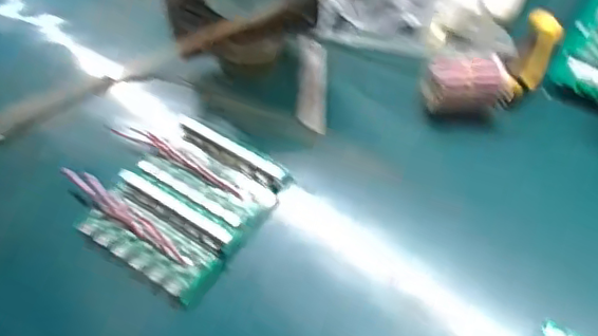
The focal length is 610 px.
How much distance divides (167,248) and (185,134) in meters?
0.10

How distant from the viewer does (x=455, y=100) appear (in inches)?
18.18

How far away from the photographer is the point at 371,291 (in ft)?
1.36

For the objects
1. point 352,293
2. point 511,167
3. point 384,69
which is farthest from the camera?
point 384,69

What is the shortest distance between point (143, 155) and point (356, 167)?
165mm

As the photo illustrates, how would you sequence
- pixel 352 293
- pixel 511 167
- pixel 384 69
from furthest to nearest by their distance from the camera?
pixel 384 69 > pixel 511 167 > pixel 352 293

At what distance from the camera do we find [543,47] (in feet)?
1.59

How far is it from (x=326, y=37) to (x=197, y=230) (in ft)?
0.68

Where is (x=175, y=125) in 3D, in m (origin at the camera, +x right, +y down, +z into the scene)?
(-0.097, -0.034, 0.484)

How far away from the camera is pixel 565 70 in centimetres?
48.7

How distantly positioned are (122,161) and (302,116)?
0.15m

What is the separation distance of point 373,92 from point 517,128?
0.12m

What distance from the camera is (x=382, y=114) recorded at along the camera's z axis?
0.50 meters

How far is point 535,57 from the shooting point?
48.0 cm

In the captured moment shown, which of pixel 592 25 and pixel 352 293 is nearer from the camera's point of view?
pixel 352 293

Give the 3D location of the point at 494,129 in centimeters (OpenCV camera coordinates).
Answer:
(15.5, -3.0, 48.4)

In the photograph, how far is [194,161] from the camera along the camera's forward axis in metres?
0.47

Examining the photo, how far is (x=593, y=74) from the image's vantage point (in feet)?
1.55

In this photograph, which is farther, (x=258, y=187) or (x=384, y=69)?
(x=384, y=69)

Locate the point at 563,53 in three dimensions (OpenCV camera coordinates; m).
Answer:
(0.216, -0.093, 0.499)

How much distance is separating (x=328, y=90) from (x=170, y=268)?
0.651 feet

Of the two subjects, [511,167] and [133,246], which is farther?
[511,167]

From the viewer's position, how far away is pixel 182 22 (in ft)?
1.51
